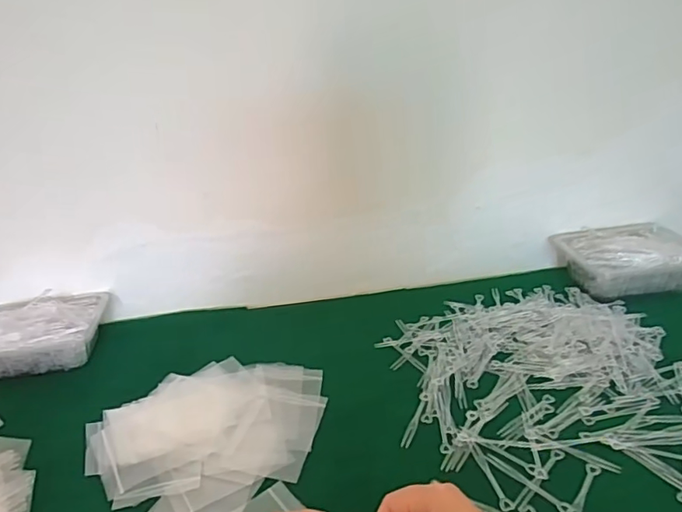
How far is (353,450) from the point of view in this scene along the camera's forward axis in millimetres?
540

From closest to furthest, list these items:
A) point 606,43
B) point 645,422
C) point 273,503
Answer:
1. point 273,503
2. point 645,422
3. point 606,43

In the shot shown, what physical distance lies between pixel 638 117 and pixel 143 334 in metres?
0.76

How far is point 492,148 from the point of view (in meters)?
0.78

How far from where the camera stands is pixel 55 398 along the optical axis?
0.62m

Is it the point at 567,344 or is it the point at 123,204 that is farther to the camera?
the point at 123,204

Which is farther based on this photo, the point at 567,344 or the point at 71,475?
the point at 567,344

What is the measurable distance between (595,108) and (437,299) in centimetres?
35.3

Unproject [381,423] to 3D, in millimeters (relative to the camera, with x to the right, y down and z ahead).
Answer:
(42, 177, 571)

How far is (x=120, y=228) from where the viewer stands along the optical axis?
76.2cm

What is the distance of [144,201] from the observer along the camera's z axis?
2.517 feet

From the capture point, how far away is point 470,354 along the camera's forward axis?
0.66 meters

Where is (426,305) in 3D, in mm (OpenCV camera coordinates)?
(121, 71, 775)

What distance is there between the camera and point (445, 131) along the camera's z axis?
29.92 inches

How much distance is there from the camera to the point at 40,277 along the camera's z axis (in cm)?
74.1

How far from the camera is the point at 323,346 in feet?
2.26

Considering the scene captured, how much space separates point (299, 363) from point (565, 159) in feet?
1.61

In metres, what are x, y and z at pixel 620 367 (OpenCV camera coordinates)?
(0.313, 0.126, 0.620)

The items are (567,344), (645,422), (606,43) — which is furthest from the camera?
(606,43)

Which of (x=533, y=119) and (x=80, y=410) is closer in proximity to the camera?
(x=80, y=410)

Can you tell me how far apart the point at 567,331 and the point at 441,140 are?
30.3 cm

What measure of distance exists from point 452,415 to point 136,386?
369 millimetres

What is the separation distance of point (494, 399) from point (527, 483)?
111 millimetres
